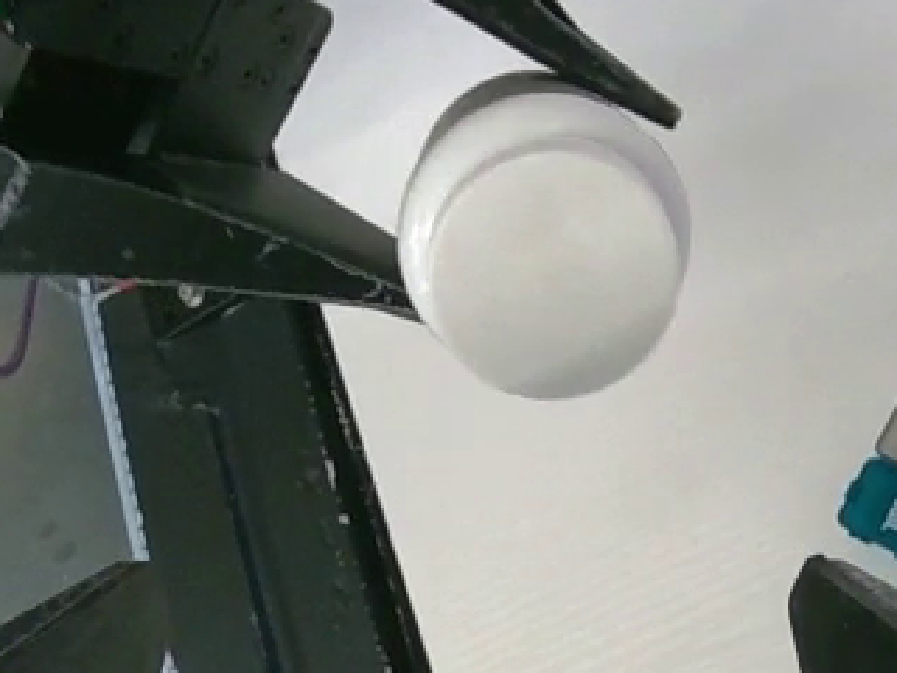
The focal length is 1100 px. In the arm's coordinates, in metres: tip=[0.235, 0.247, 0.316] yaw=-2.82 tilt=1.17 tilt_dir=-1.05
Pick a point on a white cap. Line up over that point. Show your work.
White cap: at (545, 220)
Where the gripper would land: (826, 667)
Gap right in the picture ≈ 0.009 m (as if seen from straight overhead; perspective puts the point's pixel left of the landing spot)
Gap up in the picture ≈ 0.053 m
Picture right, in the arm's axes = (cos(yaw), sin(yaw)) = (cos(-2.82), sin(-2.82)) = (-0.949, -0.316)
Picture up, in the arm's axes = (-sin(yaw), cos(yaw)) = (0.316, -0.949)
Move = gap right * picture right + gap up * picture up = 0.009 * (-0.949, -0.316) + 0.053 * (0.316, -0.949) = (0.008, -0.053) m
Target = tip + move = (0.235, 0.247) + (0.008, -0.053) = (0.243, 0.194) m
Length of the move = sqrt(0.008^2 + (-0.053)^2) = 0.054 m
Lined up to begin with (within 0.02 m)? 0.054 >= 0.02, so no
